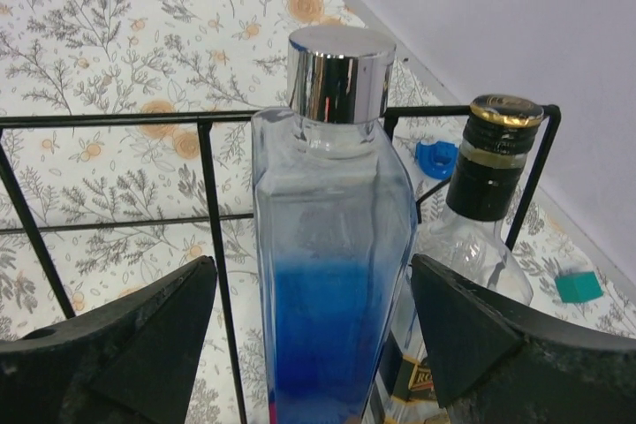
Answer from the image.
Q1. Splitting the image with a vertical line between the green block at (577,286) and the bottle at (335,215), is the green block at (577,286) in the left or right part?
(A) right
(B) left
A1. A

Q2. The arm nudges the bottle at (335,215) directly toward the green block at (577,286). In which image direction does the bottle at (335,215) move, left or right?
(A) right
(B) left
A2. A

